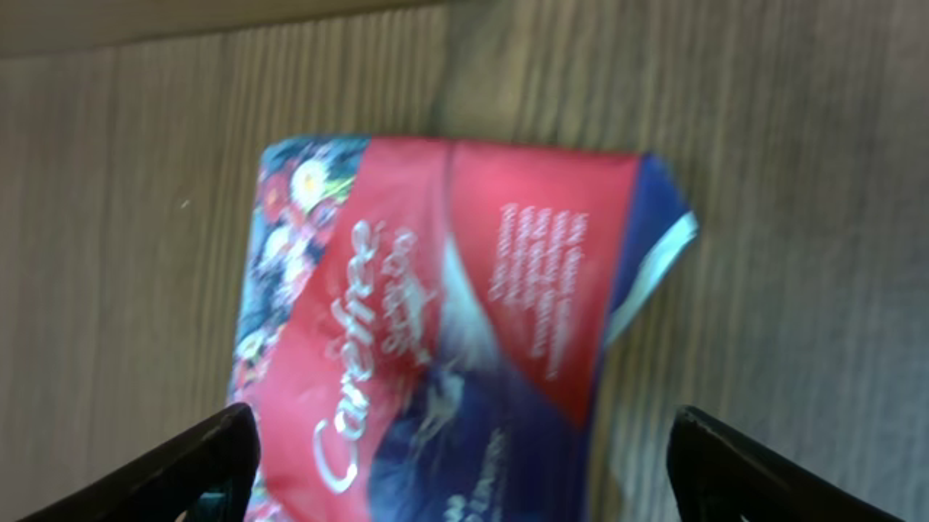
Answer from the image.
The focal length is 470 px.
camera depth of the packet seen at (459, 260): 5 in.
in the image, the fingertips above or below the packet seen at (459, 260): Below.
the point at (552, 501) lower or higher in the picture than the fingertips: Lower.
